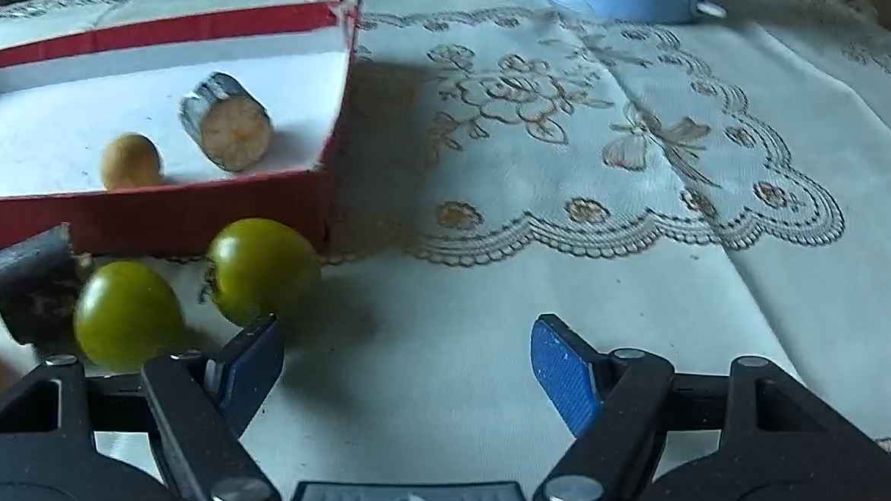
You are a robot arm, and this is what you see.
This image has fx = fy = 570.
Which should a helper touch first if told to work through the objects from left to right in this photo, the small round tan-brown fruit @ (129, 158) or the green fruit @ (263, 267)?

the small round tan-brown fruit

Suppose a robot must pull the small round tan-brown fruit @ (129, 158), not push it, so it ends up further off-centre in the image. Which side of the small round tan-brown fruit @ (129, 158) should the gripper hold, left or right?

left

